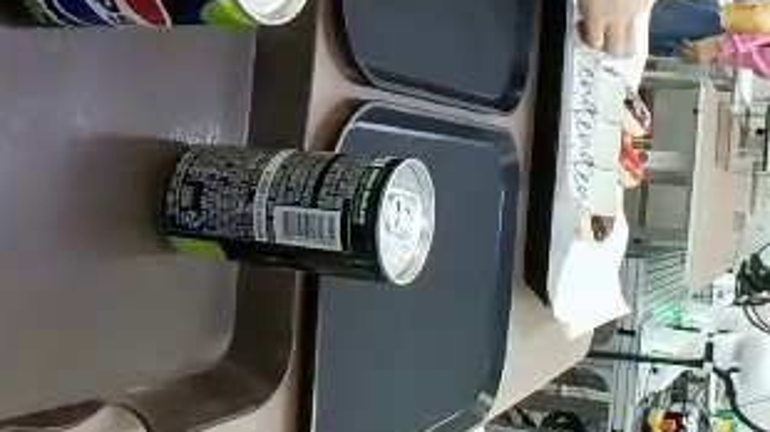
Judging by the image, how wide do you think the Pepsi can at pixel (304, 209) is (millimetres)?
46 millimetres
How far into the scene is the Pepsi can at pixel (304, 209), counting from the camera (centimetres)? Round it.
35 centimetres
